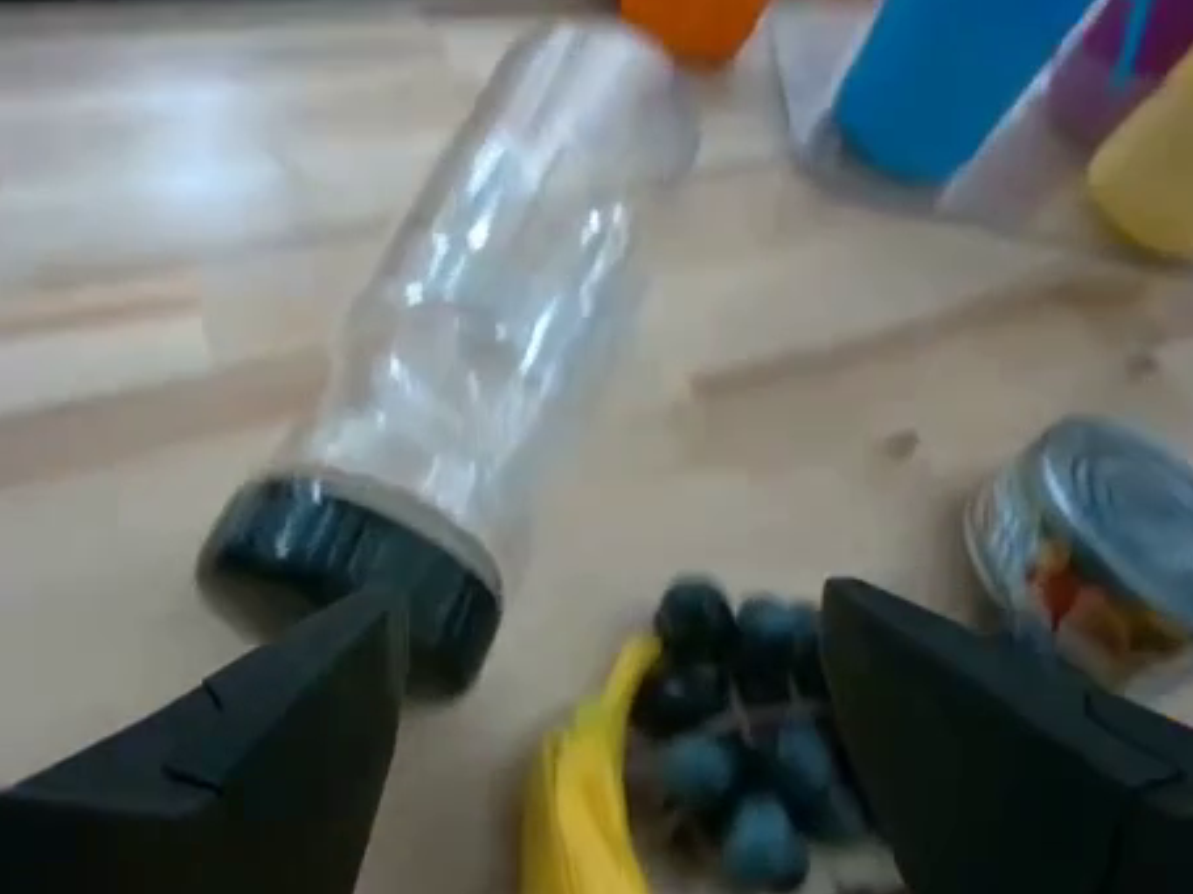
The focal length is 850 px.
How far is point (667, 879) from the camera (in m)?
0.210
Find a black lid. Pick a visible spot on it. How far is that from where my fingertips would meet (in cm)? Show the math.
Where the fingertips would meet: at (624, 610), depth ≈ 11.0 cm
Black lid: at (302, 541), depth ≈ 16.8 cm
Forward = object depth − fingertip depth = 16.8 − 11.0 = 5.8 cm
Right of the fingertips ≈ -5.8 cm
Down from the fingertips ≈ -0.3 cm
Straight-line distance = √(forward² + right² + down²) = √(5.8² + (-5.8)² + (-0.3)²) = 8.2 cm
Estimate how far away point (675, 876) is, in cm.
21.0
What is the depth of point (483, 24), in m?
0.377
